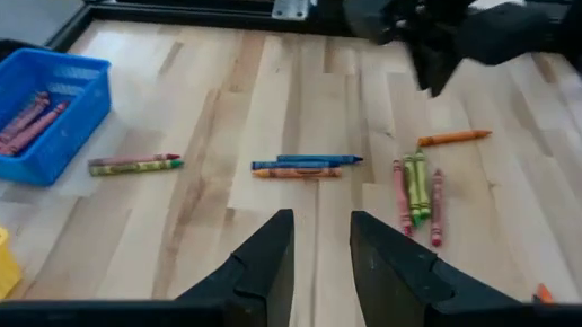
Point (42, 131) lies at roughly 0.40 m from the camera.
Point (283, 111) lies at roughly 0.44 m from the camera.
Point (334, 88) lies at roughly 0.47 m from the camera.
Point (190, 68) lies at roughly 0.49 m from the camera.
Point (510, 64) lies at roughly 0.52 m from the camera.
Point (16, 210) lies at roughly 0.34 m from the camera.
